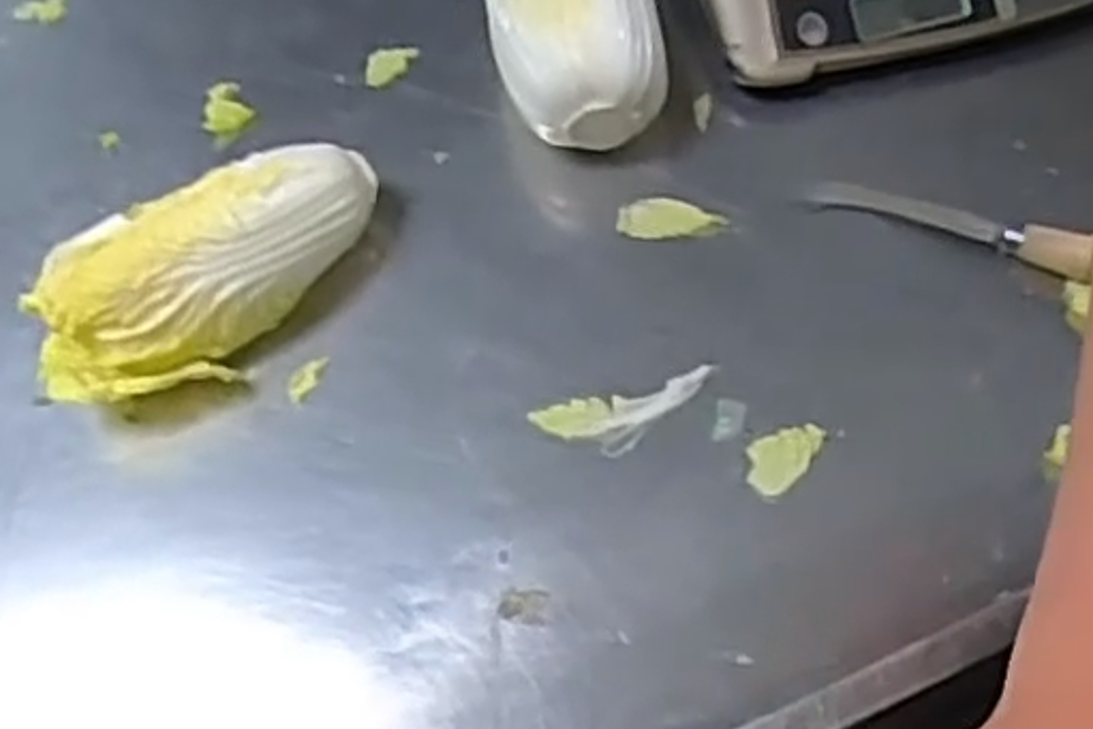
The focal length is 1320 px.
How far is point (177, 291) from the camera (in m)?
0.642
